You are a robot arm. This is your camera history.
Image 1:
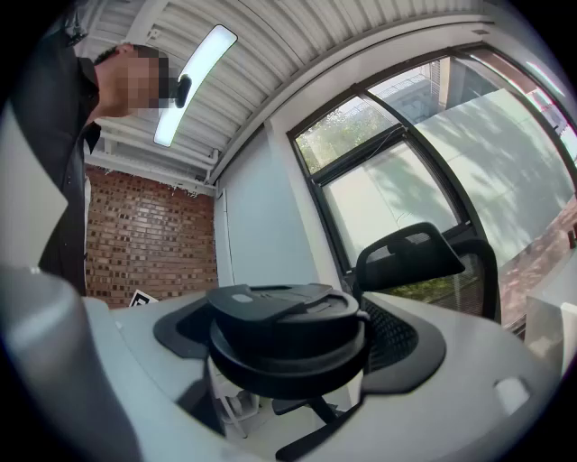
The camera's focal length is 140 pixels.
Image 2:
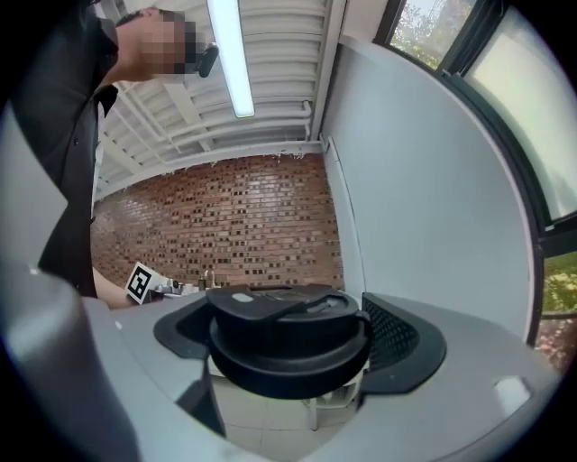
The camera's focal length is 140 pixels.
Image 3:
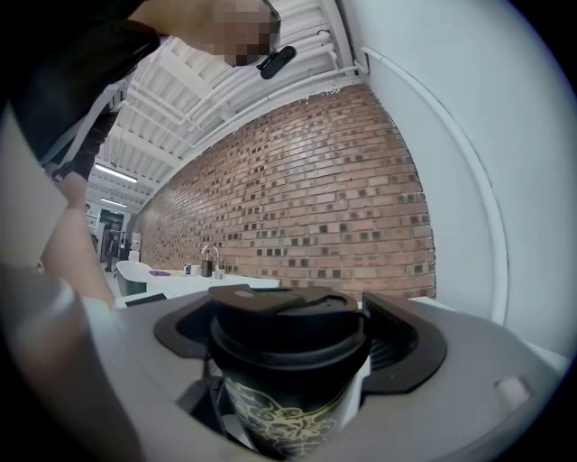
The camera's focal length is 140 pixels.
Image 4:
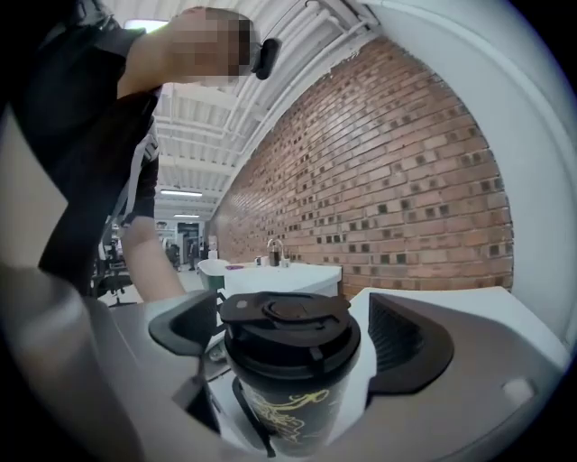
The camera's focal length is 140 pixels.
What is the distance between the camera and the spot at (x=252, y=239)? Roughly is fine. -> Approximately 179 centimeters.
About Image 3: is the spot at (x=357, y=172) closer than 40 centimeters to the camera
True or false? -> False.
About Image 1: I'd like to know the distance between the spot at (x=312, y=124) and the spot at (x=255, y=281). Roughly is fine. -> Approximately 169 centimeters.
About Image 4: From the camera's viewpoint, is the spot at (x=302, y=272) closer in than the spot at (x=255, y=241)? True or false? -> True.
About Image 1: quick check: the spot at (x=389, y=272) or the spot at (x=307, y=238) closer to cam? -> The spot at (x=389, y=272).
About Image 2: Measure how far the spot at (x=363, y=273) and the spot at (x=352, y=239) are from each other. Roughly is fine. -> Approximately 30 centimeters.
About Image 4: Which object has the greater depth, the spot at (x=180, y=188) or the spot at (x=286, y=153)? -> The spot at (x=180, y=188).
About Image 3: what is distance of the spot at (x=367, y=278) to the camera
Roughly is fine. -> Approximately 59 centimeters.
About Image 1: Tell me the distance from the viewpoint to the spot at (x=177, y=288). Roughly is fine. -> Approximately 109 centimeters.
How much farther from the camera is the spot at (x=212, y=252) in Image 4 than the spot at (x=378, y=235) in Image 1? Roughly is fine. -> 269 centimeters.
